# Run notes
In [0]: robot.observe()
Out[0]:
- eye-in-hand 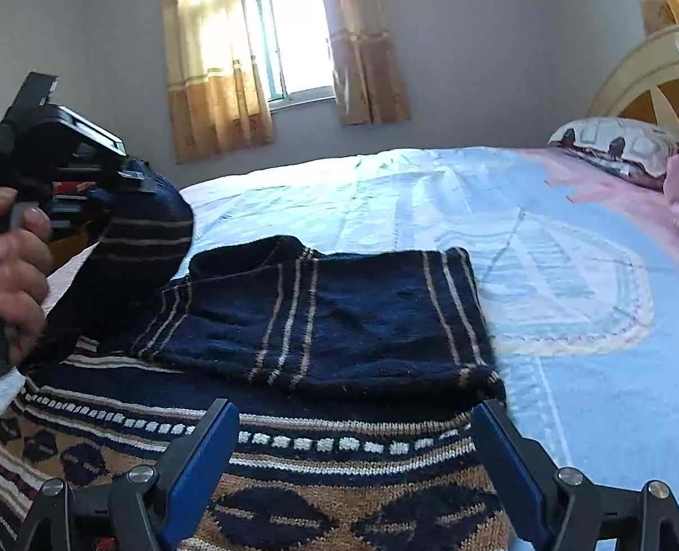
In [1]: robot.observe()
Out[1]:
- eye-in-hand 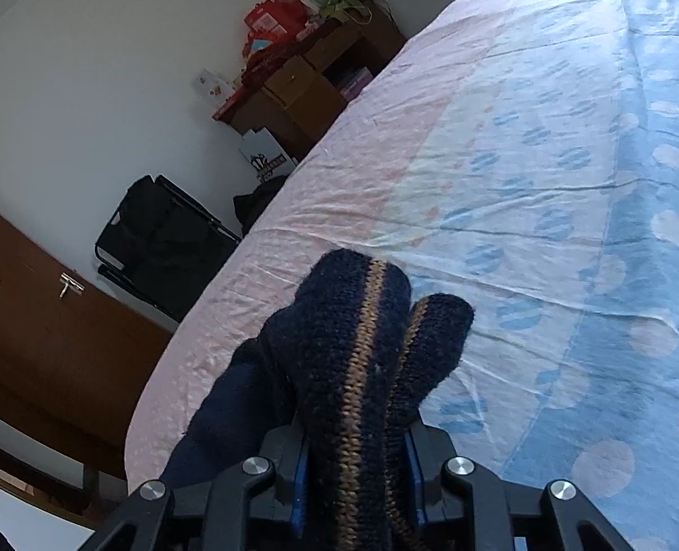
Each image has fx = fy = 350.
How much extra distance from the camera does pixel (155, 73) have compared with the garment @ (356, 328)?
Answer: about 145.2 cm
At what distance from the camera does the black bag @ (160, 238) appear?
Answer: about 164.0 cm
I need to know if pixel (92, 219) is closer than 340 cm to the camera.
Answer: yes
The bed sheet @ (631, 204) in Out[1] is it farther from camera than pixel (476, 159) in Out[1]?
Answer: no
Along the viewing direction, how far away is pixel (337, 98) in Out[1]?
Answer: about 158.7 cm
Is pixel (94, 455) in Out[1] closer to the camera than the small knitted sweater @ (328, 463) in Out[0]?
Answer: no
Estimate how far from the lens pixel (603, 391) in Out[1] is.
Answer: about 11.5 cm
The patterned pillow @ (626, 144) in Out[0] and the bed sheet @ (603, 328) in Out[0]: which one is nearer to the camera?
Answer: the bed sheet
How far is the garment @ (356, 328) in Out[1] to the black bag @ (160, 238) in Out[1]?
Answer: about 183.0 cm
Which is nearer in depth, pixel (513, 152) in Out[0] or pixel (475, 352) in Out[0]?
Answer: pixel (475, 352) in Out[0]
